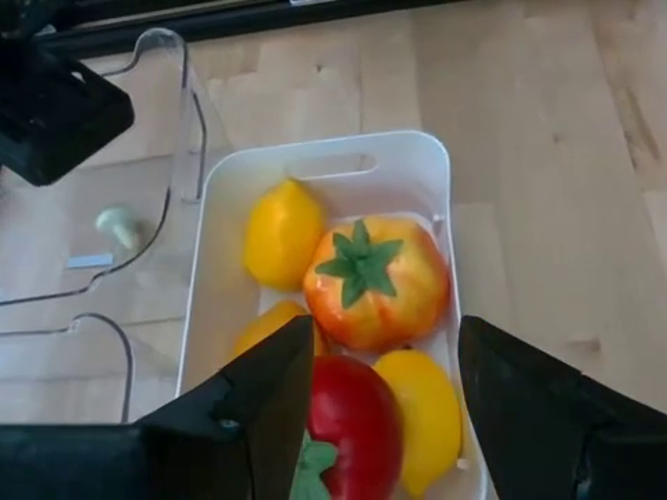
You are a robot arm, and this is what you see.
- further back: the surface at <40, 234> or the surface at <380, 434>: the surface at <40, 234>
- farther target (the white tub seen at <317, 159>, the surface at <149, 79>): the surface at <149, 79>
- the surface at <493, 270> depth (from camera): 0.286 m
- the white tub seen at <317, 159>–the surface at <375, 245> distance: 0.068 m
- est. distance the surface at <380, 434> to the surface at <40, 234>: 0.345 m
- larger camera distance the surface at <159, 285> or the surface at <375, 245>: the surface at <159, 285>
- Euclidean distance the surface at <159, 285> to the surface at <149, 79>: 0.216 m
